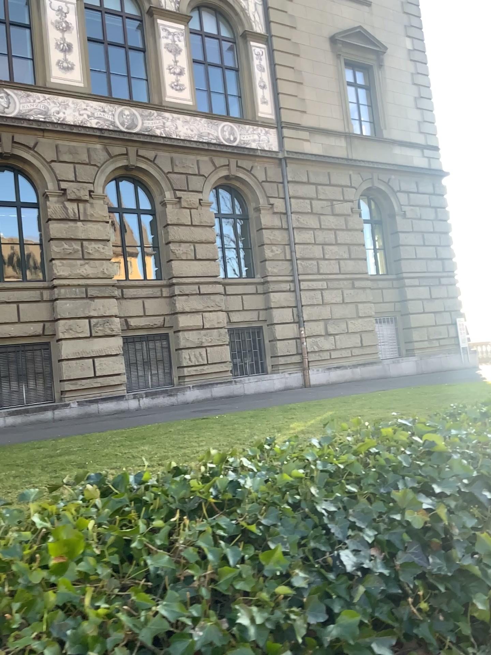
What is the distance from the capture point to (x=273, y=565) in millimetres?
1102

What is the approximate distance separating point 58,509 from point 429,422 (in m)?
1.32

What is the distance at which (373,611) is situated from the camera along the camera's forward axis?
107 centimetres

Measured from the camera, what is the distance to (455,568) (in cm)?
121

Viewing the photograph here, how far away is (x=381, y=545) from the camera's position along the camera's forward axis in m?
1.23

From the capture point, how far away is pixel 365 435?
5.87 ft

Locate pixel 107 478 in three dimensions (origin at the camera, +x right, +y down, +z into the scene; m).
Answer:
(-0.38, 0.44, 1.50)

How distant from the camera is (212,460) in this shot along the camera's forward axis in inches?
61.4

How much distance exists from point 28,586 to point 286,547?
0.52 m

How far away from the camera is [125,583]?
1.06m

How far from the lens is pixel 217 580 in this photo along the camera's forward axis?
1.09 m

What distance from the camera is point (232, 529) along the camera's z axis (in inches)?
48.4

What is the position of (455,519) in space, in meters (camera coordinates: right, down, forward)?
(0.52, 0.49, 1.32)

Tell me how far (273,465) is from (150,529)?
1.42ft

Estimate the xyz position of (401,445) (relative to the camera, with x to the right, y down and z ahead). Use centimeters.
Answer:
(48, 38, 166)
